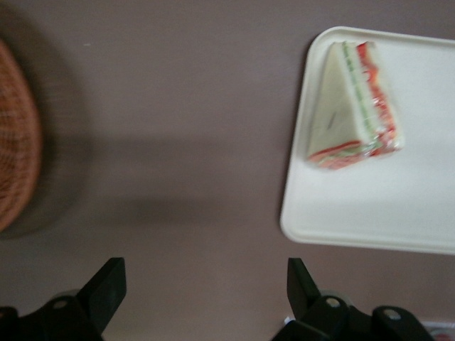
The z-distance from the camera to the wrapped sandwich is 25.4 cm.
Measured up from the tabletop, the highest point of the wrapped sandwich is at 10.4 cm.
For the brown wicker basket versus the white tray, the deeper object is the white tray.
